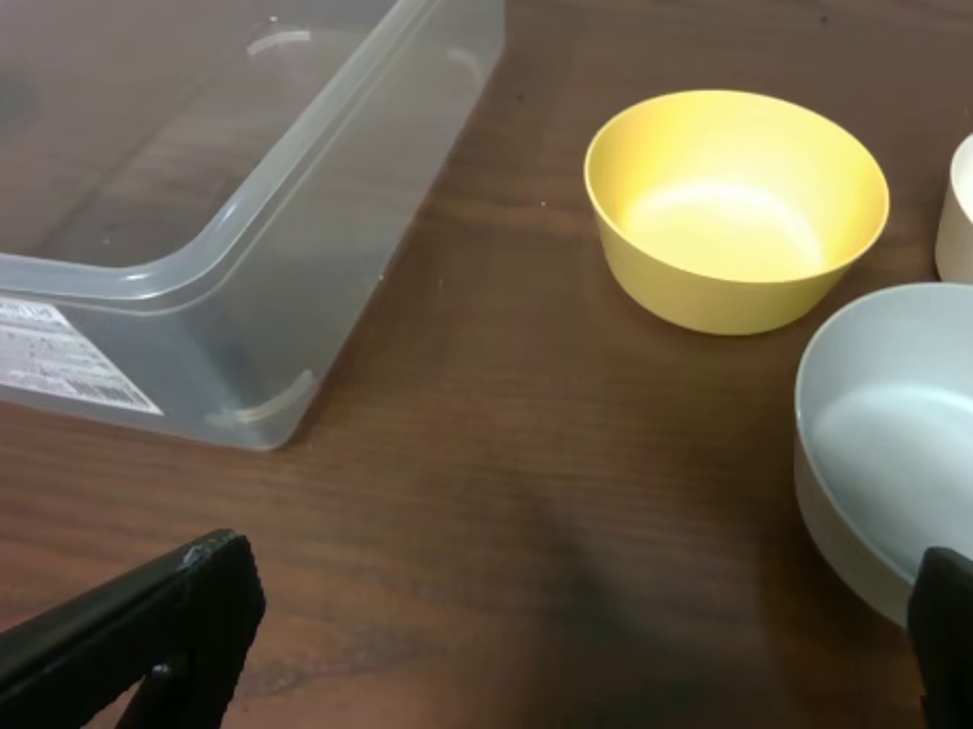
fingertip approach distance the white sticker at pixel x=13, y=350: 4.2 in
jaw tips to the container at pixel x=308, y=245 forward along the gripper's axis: 5.1 in
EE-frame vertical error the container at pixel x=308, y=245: Up 0.5 in
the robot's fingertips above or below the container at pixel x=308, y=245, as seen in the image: Below
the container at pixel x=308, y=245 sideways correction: Left 3.3 in
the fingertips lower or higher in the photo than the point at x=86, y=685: Higher
